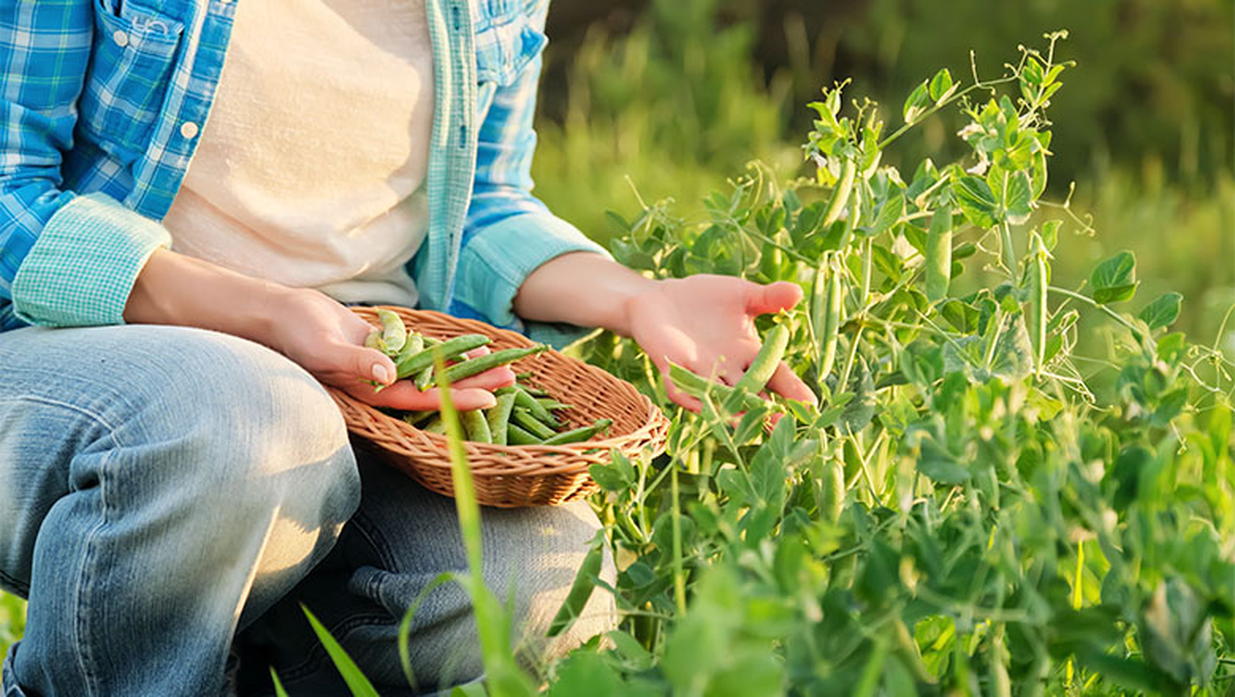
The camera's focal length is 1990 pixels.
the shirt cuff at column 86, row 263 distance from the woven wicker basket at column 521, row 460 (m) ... 0.34
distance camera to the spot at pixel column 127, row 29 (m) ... 1.45
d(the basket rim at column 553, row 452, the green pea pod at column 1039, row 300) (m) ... 0.35
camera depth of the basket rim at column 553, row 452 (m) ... 1.38
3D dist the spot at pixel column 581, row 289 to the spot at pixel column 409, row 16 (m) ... 0.26
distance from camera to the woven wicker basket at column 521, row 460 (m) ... 1.35
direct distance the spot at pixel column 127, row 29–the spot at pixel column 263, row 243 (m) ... 0.20
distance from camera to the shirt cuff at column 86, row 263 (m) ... 1.39
